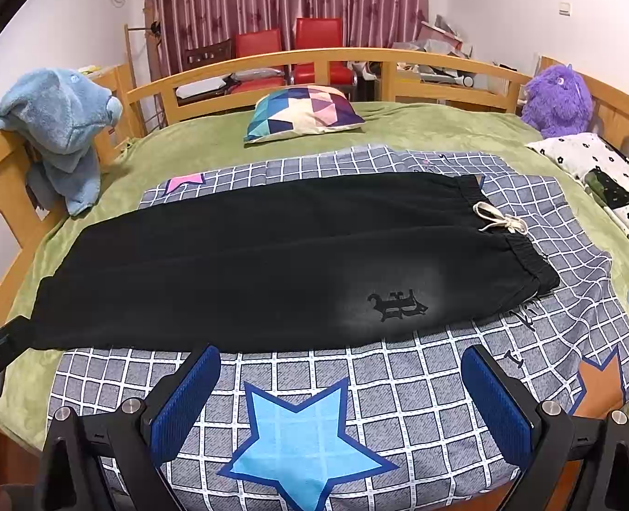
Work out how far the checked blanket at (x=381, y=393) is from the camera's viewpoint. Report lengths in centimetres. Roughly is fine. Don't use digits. Twenty-seven centimetres
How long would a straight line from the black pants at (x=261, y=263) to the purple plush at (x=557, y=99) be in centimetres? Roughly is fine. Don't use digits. One hundred thirty centimetres
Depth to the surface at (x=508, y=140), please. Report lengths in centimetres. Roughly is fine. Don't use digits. Eighty-two centimetres
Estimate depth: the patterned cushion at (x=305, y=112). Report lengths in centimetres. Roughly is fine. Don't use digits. Seventy-nine centimetres
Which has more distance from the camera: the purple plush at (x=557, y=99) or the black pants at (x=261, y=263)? The purple plush
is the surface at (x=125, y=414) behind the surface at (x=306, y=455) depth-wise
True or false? False
